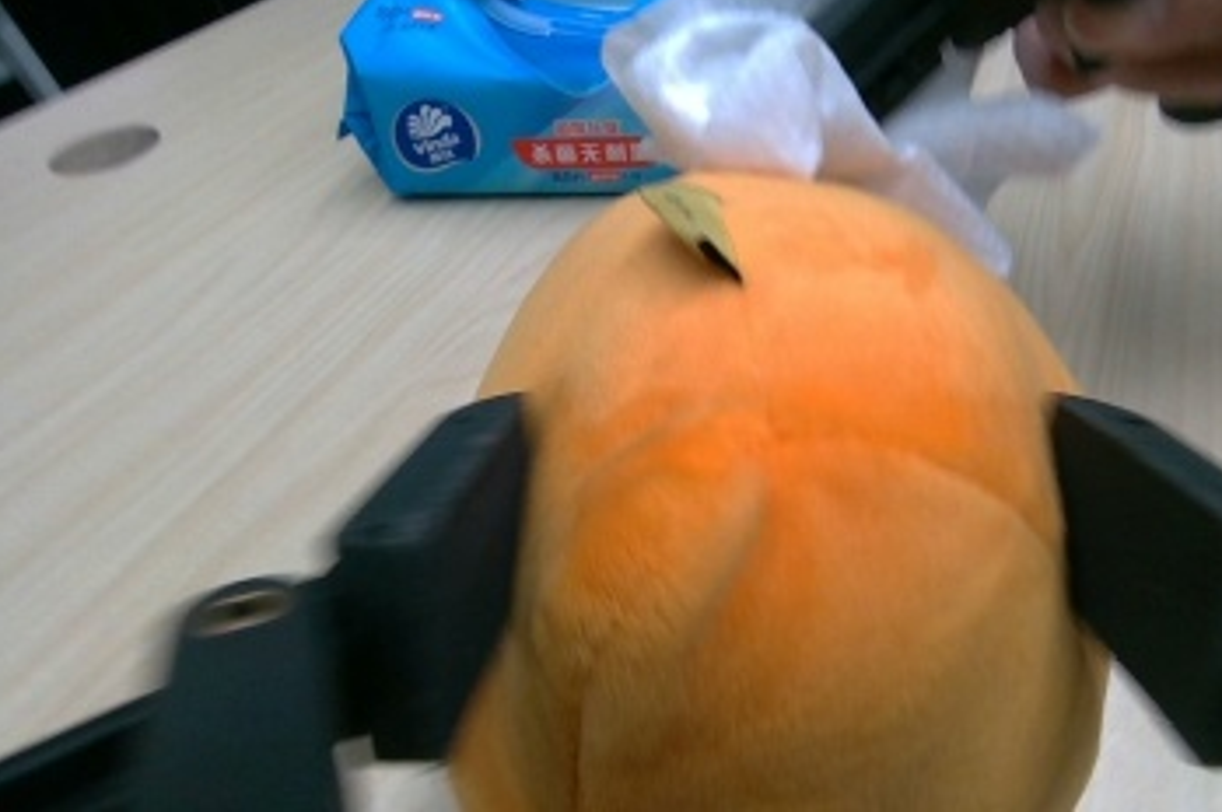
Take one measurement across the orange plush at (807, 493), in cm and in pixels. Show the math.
True size ≈ 5.9 cm
Opposite edges: (533, 493), (1055, 493)
Size in pixels = 1055 − 533 = 522 px
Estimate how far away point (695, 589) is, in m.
0.073
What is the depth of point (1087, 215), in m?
0.292
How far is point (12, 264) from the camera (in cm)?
31.0
